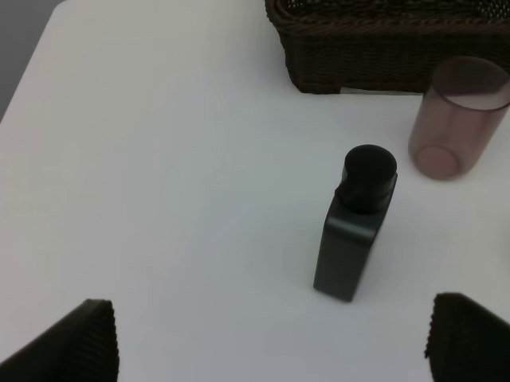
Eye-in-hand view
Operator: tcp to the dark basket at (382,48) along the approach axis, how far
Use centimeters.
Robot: Roughly 36.5 centimeters ahead of the tips.
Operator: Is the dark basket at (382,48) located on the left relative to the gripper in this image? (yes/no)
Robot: no
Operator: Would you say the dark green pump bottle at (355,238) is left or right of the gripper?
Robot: Easy: right.
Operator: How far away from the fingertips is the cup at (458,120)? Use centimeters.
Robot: 30.9 centimeters from the fingertips.
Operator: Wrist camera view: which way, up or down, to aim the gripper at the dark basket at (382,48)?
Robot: Up, in the camera frame.
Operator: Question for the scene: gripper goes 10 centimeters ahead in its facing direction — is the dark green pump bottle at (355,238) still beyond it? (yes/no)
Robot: yes
